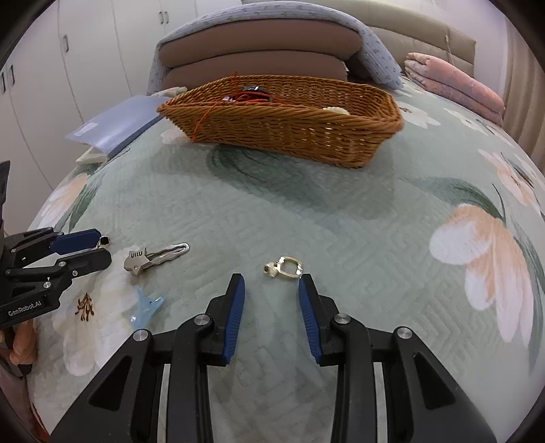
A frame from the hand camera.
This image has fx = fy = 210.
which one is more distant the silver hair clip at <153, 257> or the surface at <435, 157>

surface at <435, 157>

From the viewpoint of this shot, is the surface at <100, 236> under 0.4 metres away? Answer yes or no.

Yes

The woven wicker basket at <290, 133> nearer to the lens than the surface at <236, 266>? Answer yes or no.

No

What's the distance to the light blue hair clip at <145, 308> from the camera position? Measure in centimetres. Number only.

10.7

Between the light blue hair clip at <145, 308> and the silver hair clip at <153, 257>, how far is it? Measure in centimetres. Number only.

4.3

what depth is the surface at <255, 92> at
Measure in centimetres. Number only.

21.6

